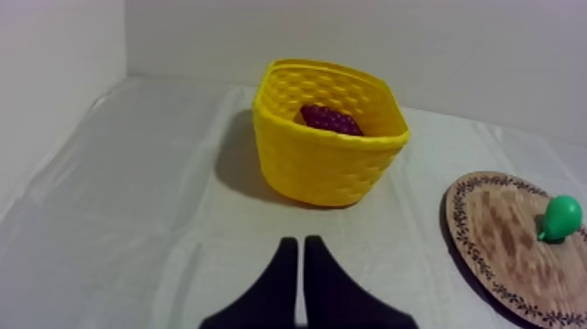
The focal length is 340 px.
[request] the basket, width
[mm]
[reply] 170
